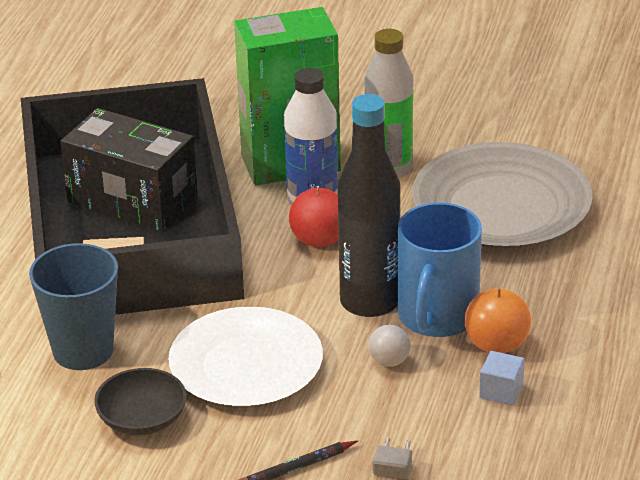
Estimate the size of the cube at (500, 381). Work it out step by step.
True span ≈ 4.6 cm
Opposite edges: (496, 401), (507, 354)
Span in the image = sqrt((507 - 496)^2 + (401 - 354)^2) = 48 px
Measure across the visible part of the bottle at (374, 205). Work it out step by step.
True span ≈ 5.8 cm
Opposite edges: (338, 205), (399, 205)
Span in the image = 399 - 338 = 61 px
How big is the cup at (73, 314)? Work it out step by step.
True span ≈ 11.9 cm
Opposite edges: (73, 244), (73, 369)
Span in the image = 369 - 244 = 125 px
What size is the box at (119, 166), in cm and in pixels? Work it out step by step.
True span ≈ 14.8 cm
Opposite edges: (61, 149), (196, 189)
Span in the image = sqrt((196 - 61)^2 + (189 - 149)^2) = 141 px
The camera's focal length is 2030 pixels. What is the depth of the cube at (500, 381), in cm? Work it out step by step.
Distance from the camera = focal length * true span / span in the image = 2030 * 4.6 / 48 = 194.5 cm
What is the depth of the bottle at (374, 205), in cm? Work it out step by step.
Distance from the camera = focal length * true span / span in the image = 2030 * 5.8 / 61 = 193.0 cm
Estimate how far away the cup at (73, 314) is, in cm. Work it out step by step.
Distance from the camera = focal length * true span / span in the image = 2030 * 11.9 / 125 = 193.3 cm
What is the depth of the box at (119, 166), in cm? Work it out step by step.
Distance from the camera = focal length * true span / span in the image = 2030 * 14.8 / 141 = 213.1 cm
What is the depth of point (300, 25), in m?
2.111
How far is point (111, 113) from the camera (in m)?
2.150
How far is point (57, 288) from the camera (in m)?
1.950
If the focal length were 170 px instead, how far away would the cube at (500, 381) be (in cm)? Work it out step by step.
Distance from the camera = focal length * true span / span in the image = 170 * 4.6 / 48 = 16.3 cm
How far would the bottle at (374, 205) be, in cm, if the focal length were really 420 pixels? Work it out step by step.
Distance from the camera = focal length * true span / span in the image = 420 * 5.8 / 61 = 39.9 cm
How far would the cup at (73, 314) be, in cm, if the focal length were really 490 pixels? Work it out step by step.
Distance from the camera = focal length * true span / span in the image = 490 * 11.9 / 125 = 46.6 cm
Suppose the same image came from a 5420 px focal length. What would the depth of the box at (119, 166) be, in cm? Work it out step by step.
Distance from the camera = focal length * true span / span in the image = 5420 * 14.8 / 141 = 568.9 cm
